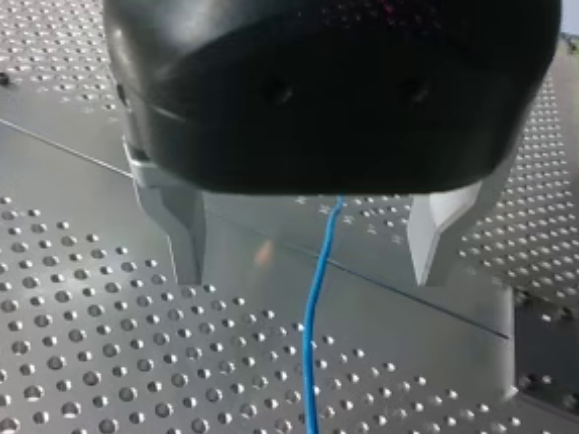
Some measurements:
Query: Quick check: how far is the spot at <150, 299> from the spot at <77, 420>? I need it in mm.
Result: roughly 87 millimeters
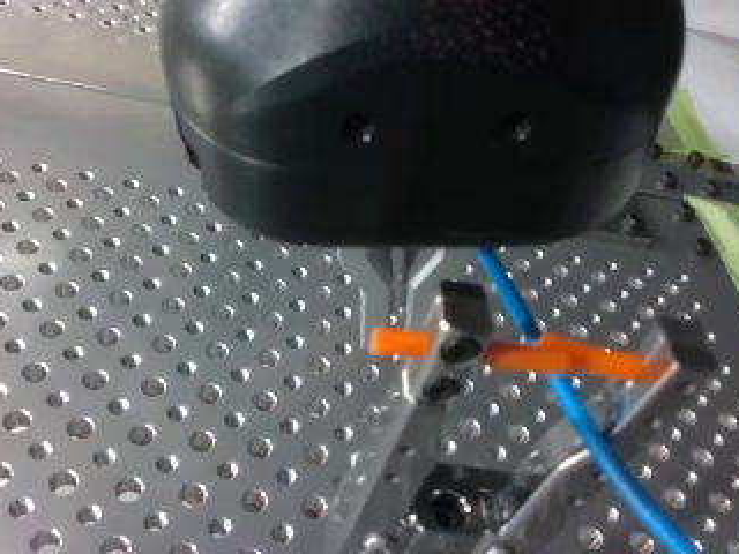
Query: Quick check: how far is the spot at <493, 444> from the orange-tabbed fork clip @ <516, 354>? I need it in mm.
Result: roughly 200 millimeters
